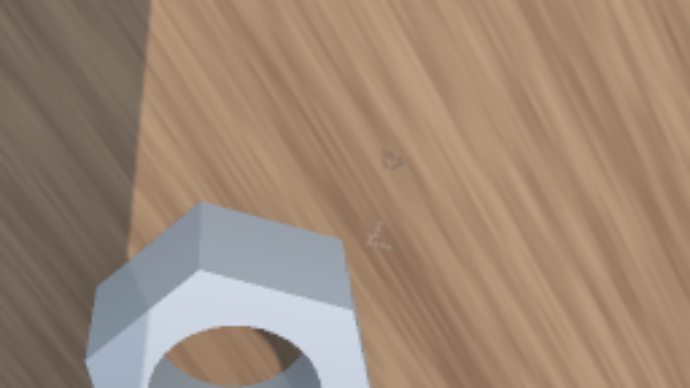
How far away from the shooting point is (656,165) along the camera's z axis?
13.1 centimetres

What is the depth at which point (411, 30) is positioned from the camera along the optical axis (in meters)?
0.122

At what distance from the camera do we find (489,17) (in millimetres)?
122

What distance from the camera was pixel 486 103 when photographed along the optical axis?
0.126m
